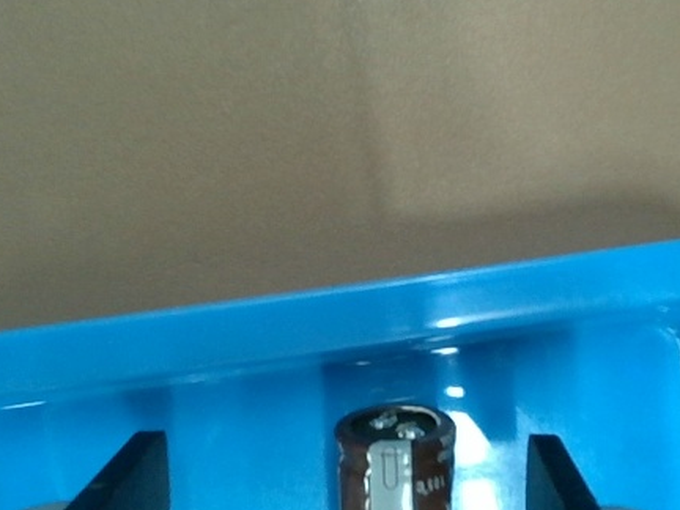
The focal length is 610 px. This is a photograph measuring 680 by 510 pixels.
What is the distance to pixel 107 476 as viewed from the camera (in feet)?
0.434

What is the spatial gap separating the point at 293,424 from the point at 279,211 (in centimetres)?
5.7

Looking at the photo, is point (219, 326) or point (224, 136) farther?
point (224, 136)

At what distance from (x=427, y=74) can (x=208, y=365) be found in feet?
0.296

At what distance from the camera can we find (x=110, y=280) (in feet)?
0.541

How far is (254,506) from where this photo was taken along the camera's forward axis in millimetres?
168

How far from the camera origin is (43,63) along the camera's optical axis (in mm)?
159

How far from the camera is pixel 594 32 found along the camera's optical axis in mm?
154

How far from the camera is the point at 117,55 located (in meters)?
0.159

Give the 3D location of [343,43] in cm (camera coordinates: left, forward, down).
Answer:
(-0.1, 15.7, -5.5)

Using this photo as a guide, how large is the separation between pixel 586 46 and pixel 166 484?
0.156m

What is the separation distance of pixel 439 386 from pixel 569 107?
8.2cm

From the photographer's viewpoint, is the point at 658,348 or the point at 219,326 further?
the point at 658,348

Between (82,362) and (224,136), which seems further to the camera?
(224,136)

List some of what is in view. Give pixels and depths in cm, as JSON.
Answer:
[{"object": "tray", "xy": [539, 293], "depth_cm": 13.0}, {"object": "electrolytic capacitor", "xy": [394, 504], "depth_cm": 13.4}]

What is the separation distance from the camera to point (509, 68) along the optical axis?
156 millimetres

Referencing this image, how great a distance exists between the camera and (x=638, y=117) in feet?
0.513

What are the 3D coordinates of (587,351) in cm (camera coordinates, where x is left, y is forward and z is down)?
(-6.7, 16.1, 2.6)
